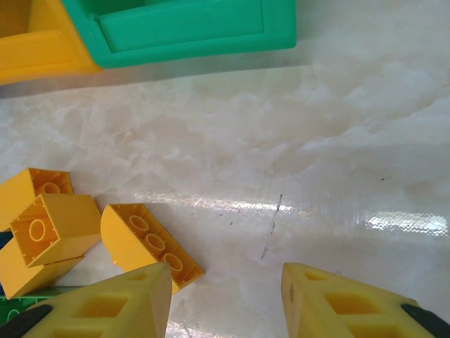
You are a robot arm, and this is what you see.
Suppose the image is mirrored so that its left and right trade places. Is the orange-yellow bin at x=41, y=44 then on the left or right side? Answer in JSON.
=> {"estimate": "right"}
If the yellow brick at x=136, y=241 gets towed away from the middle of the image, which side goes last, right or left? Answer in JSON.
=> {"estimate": "right"}
